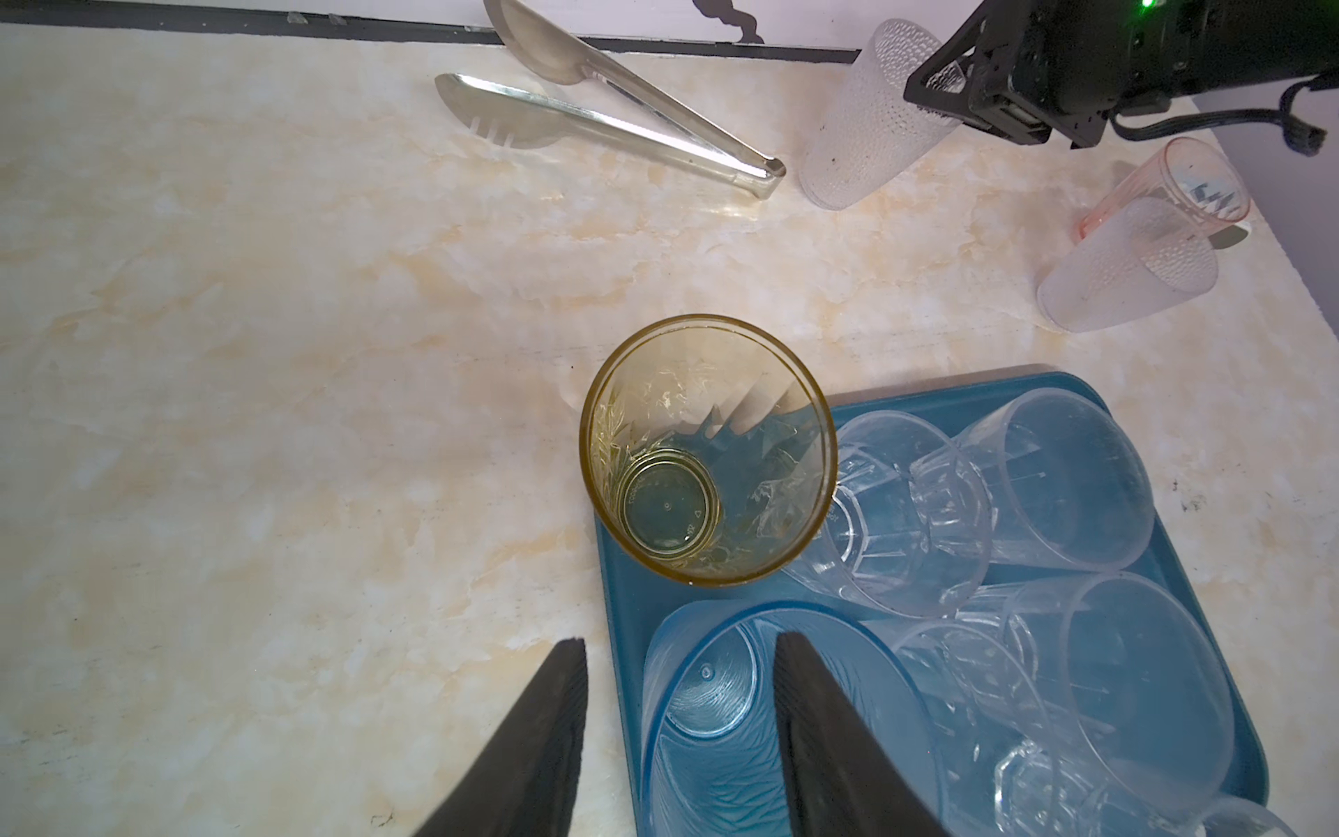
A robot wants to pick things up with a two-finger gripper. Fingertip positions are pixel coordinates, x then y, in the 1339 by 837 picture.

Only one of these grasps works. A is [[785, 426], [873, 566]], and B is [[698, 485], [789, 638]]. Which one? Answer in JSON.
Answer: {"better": "B", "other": "finger_hits_object"}

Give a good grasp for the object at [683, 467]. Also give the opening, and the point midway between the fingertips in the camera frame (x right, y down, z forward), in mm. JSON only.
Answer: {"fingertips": [[576, 375], [682, 624]], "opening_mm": 90, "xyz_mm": [-17, 30, 165]}

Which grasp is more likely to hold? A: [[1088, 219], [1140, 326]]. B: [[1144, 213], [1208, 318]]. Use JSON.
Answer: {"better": "A", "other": "slips"}

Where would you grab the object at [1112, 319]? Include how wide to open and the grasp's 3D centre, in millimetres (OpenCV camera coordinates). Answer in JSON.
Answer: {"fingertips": [[1085, 218], [1166, 325]], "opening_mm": 90, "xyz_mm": [327, -89, 340]}

